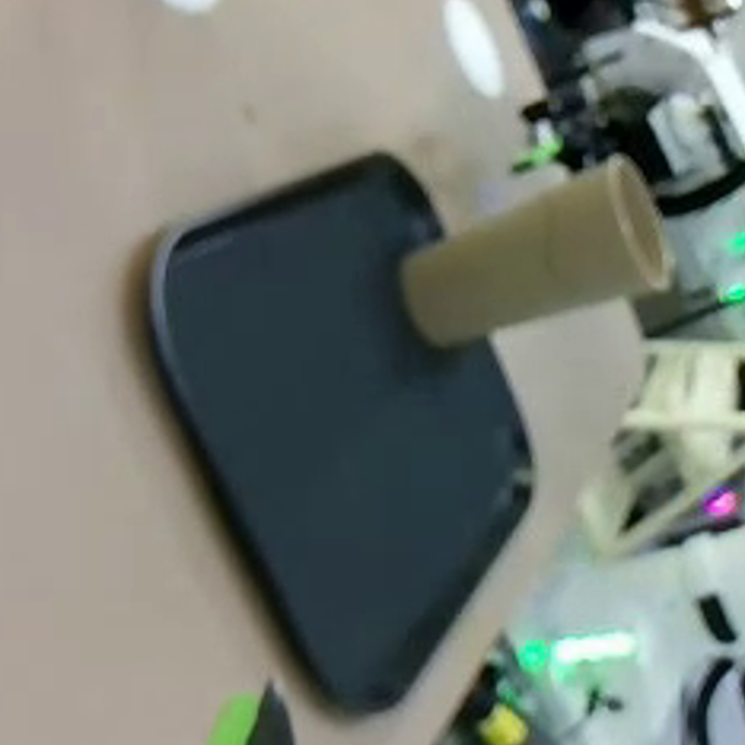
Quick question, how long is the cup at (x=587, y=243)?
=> 17.0 centimeters
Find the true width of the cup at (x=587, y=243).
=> 6.9 centimeters
